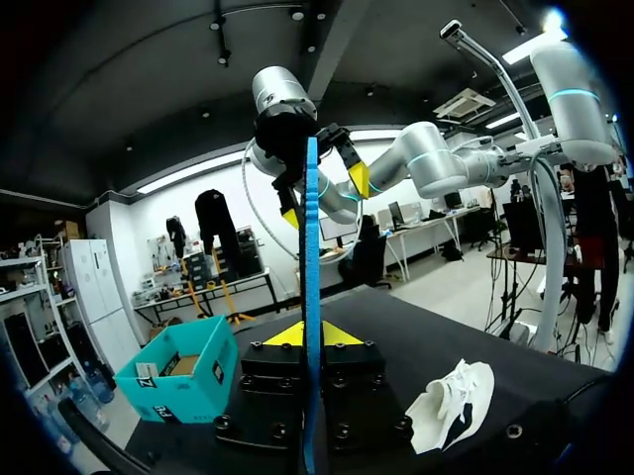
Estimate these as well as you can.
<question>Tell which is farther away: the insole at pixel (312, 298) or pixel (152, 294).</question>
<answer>That would be pixel (152, 294).</answer>
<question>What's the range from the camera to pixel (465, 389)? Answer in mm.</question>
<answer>The depth is 192 mm.</answer>
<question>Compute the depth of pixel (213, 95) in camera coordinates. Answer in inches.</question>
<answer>84 in.</answer>
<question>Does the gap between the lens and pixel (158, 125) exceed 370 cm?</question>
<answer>no</answer>
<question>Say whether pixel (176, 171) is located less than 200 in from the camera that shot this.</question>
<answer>yes</answer>
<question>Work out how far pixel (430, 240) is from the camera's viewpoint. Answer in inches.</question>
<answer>About 153 in.</answer>
